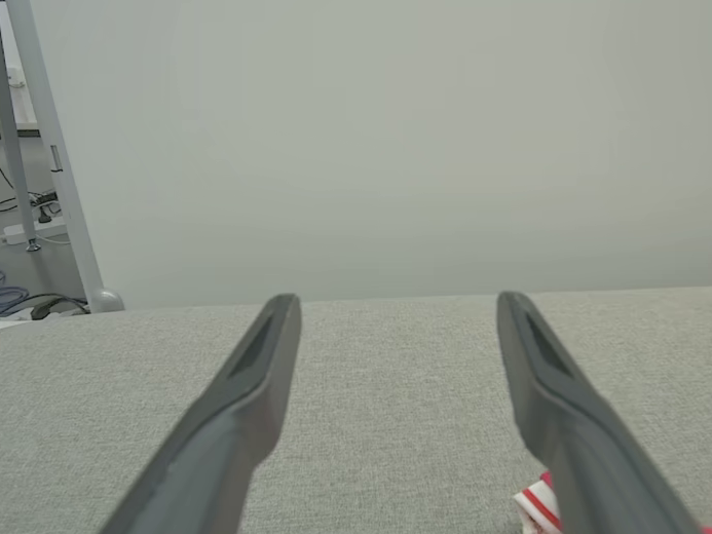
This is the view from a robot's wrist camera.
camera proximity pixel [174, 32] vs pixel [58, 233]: Pixel [174, 32].
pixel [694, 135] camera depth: 618 mm.
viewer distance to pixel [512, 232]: 688 mm.
